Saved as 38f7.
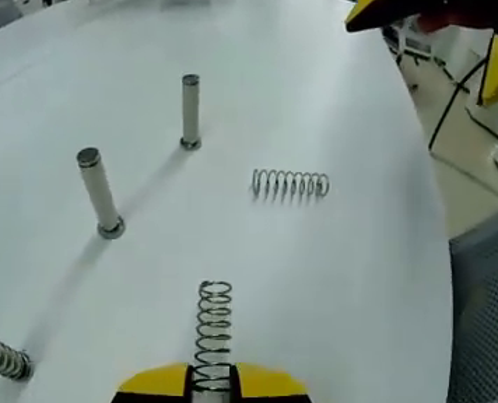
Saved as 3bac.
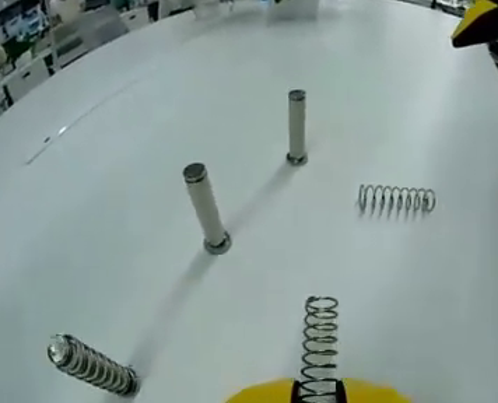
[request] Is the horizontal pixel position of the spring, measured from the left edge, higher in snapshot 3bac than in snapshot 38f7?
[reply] Yes.
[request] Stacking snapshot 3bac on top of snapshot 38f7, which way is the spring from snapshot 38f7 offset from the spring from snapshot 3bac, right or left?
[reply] Left.
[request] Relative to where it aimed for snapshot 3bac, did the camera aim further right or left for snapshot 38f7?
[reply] Right.
